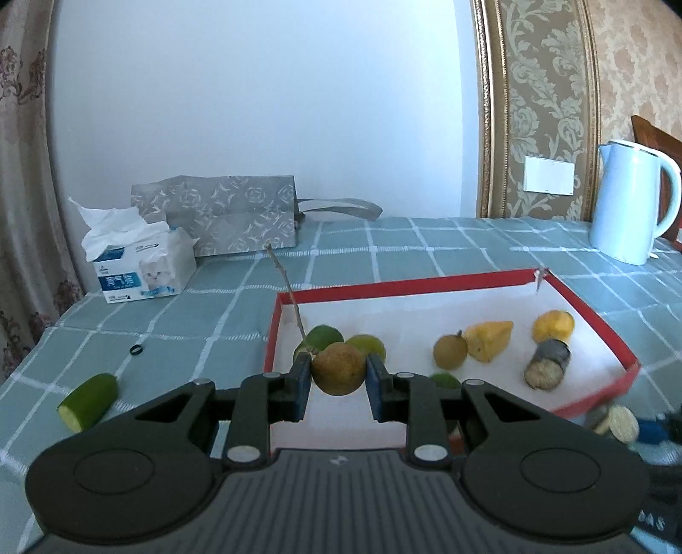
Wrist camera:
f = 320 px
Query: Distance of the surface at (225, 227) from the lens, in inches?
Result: ~19.1 in.
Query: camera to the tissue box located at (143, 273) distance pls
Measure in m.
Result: ~0.368 m.
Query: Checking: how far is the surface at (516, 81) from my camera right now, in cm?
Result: ~55.6 cm.
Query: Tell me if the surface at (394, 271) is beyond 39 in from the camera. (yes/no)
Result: No.
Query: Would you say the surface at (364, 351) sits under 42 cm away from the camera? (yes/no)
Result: Yes.
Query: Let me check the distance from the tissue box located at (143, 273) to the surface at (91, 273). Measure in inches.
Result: ~29.9 in.
